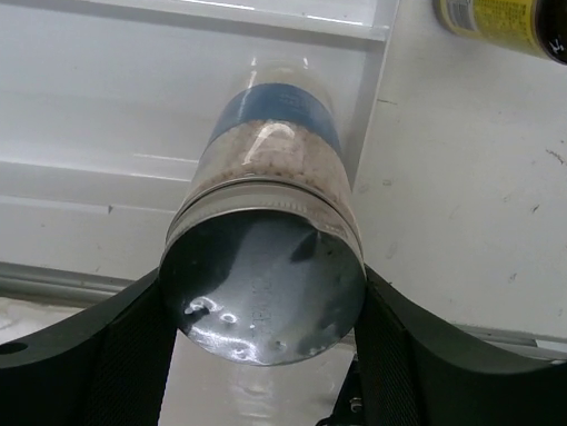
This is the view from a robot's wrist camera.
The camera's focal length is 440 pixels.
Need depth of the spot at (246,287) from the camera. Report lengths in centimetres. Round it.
12
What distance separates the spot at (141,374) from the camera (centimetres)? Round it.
11
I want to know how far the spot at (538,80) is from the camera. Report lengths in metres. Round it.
0.24
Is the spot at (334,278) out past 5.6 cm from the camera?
Yep.
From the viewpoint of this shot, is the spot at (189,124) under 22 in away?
Yep.
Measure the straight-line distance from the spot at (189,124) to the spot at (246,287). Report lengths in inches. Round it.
6
